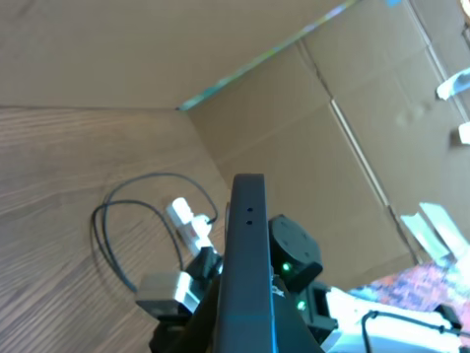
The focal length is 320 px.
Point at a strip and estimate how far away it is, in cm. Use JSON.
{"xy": [446, 230], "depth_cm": 97.5}
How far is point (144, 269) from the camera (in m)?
0.589
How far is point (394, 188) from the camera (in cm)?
99.0
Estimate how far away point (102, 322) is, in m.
0.466
